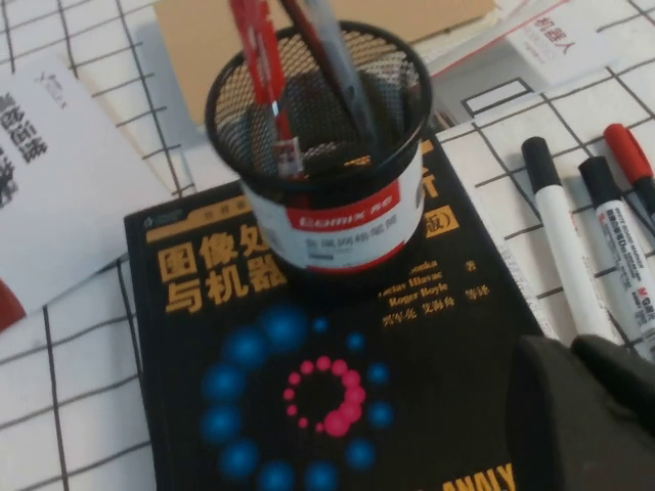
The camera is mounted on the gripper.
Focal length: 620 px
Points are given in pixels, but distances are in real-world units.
> what is distance between point (254, 161) and point (48, 208)
About 212 millimeters
> For this image, determine the depth of point (323, 71).
About 268 millimeters
> Please tell me the depth of point (398, 62) as seen from the camera.
About 260 millimeters
> Camera-to-point (254, 161) range?
About 273 millimeters
